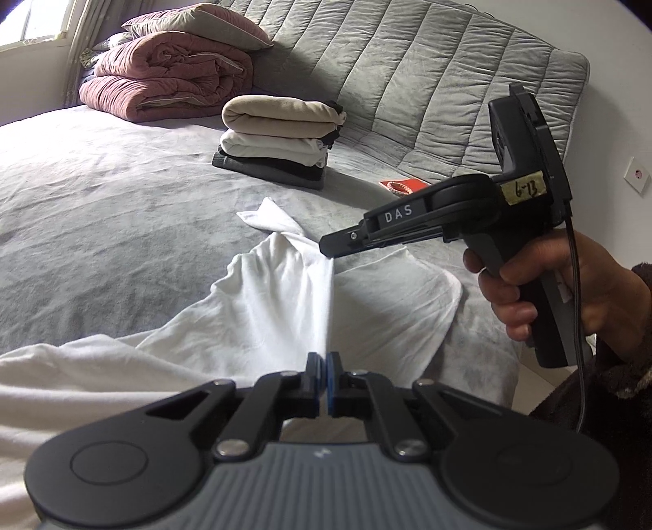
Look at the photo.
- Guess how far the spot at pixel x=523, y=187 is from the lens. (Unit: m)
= 0.138
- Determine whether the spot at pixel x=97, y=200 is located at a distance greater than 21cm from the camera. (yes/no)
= yes
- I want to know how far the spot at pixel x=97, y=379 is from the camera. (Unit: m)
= 0.127
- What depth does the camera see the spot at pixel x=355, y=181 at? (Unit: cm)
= 60.4
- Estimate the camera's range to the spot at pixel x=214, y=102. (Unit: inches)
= 35.0
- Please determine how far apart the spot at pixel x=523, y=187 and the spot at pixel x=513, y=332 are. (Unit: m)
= 0.098
